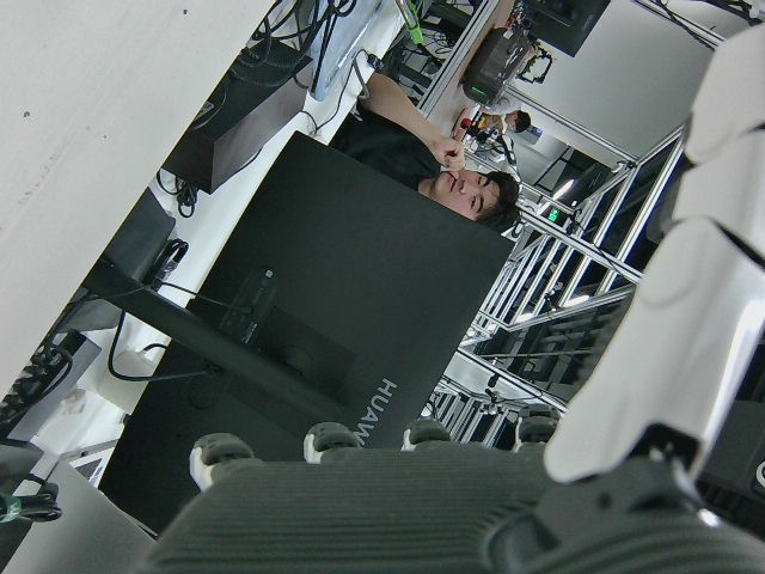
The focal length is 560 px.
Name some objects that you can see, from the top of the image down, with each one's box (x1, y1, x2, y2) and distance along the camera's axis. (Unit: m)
- black box: [163, 42, 311, 193], 0.637 m
- black computer monitor: [100, 134, 512, 530], 0.671 m
- black cable: [155, 172, 200, 219], 0.726 m
- black cable: [0, 343, 73, 427], 0.640 m
- black cable: [0, 484, 62, 523], 0.644 m

